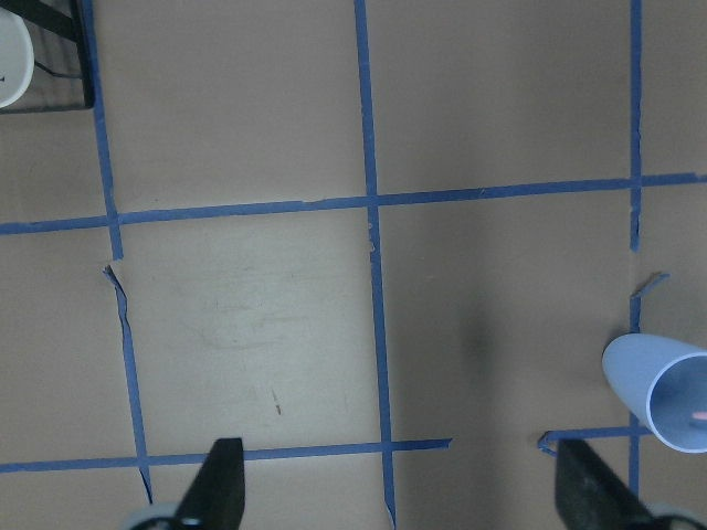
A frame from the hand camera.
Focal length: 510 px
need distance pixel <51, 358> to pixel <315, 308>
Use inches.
10.4 inches
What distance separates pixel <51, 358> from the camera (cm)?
49.8 centimetres
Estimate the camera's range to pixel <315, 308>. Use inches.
19.3 inches
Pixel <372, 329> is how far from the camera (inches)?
19.4 inches
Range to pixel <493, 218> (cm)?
47.6 centimetres
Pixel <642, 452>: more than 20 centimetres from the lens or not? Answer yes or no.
yes
